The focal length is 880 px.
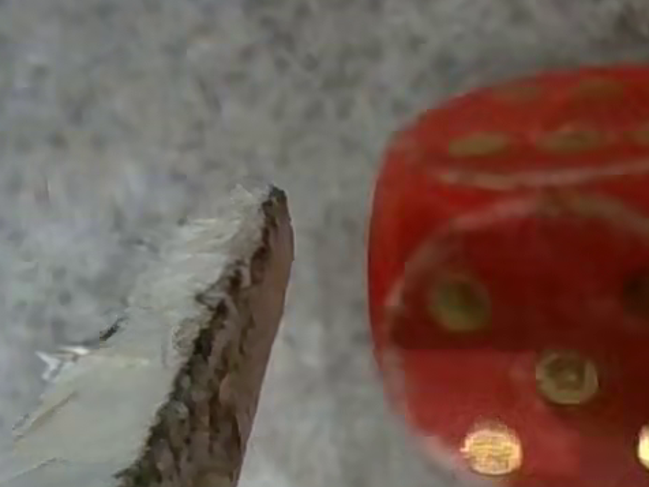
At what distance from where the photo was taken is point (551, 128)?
4.17 inches

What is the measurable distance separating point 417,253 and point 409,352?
0.012 meters

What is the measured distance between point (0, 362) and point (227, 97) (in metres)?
0.096

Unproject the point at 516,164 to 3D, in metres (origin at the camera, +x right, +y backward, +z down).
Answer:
(0.023, -0.102, -0.009)

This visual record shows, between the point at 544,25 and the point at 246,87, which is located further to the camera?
the point at 246,87

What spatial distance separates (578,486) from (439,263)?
0.105 ft

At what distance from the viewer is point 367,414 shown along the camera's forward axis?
183 millimetres

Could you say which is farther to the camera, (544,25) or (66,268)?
(66,268)

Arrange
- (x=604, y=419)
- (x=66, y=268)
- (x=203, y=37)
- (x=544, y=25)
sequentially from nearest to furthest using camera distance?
(x=604, y=419), (x=544, y=25), (x=203, y=37), (x=66, y=268)

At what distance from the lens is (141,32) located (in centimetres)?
17.0

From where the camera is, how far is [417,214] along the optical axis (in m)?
0.106

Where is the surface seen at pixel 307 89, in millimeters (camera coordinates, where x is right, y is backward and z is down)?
(-2, -159, -27)

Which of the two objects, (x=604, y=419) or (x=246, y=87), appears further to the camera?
(x=246, y=87)

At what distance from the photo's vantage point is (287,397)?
0.190 m

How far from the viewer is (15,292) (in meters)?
0.212

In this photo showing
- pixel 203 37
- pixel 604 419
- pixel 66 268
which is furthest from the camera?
pixel 66 268

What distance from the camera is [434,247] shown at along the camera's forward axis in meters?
0.104

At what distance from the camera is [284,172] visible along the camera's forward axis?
16.8cm

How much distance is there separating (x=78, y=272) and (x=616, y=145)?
0.132 meters

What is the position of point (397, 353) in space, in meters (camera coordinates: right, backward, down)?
(0.009, -0.109, 0.014)

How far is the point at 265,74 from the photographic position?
0.161 metres

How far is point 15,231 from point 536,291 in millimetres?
136
